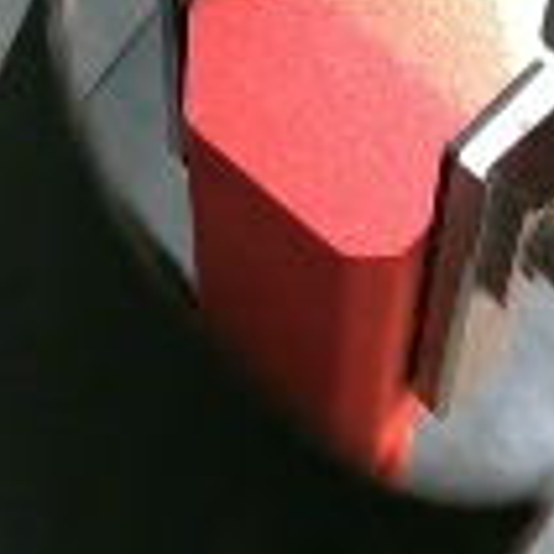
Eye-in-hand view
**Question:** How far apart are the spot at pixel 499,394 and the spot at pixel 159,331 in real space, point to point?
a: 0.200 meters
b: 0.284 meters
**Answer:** b

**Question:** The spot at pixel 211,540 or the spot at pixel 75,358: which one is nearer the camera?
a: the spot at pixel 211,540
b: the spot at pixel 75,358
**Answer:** a

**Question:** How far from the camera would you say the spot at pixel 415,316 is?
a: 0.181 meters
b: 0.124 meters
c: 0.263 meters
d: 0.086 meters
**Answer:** b

